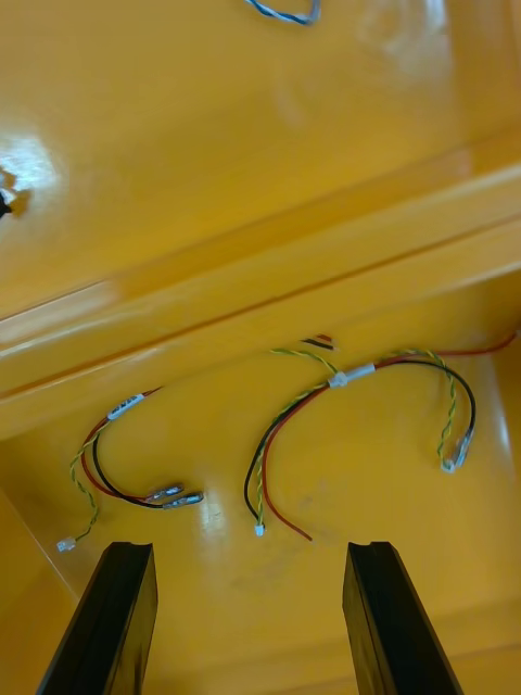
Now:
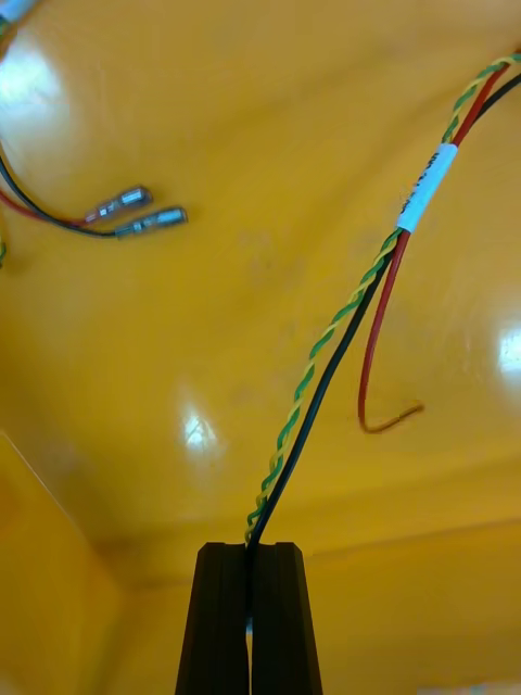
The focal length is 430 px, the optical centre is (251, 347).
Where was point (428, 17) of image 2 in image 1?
[322, 408]
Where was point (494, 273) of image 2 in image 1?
[386, 514]
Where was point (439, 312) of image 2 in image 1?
[357, 535]
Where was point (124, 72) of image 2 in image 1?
[168, 434]
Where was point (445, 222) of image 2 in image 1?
[351, 491]
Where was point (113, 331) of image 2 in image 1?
[159, 551]
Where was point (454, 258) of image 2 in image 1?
[360, 508]
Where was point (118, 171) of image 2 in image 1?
[164, 475]
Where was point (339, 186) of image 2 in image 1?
[287, 477]
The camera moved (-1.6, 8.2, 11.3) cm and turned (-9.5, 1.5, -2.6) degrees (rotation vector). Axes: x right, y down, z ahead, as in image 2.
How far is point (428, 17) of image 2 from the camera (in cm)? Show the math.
Match in image 1: (322, 408)
Lens distortion: small
Corrected for the turn = (322, 408) rotated by (9.5, -1.5, 2.6) degrees = (309, 339)
Shift in y = 339 − 17 = 322 px
Pixels from centre = 339 − 347 = -8 px
Depth = (focal length × move down − pixels from centre × move ahead) / shift = (430 × 8.2 − (-8) × 11.3) / 322 = (3526 − (-90.4)) / 322 = 3616.4 / 322 = 11.2 cm
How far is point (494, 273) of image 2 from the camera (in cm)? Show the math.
Match in image 1: (386, 514)
Lens distortion: small
Corrected for the turn = (386, 514) rotated by (9.5, -1.5, 2.6) degrees = (362, 441)
Shift in y = 441 − 273 = 168 px
Pixels from centre = 441 − 347 = 94 px
Depth = (focal length × move down − pixels from centre × move ahead) / shift = (430 × 8.2 − 94 × 11.3) / 168 = (3526 − 1062.2) / 168 = 2463.8 / 168 = 14.7 cm
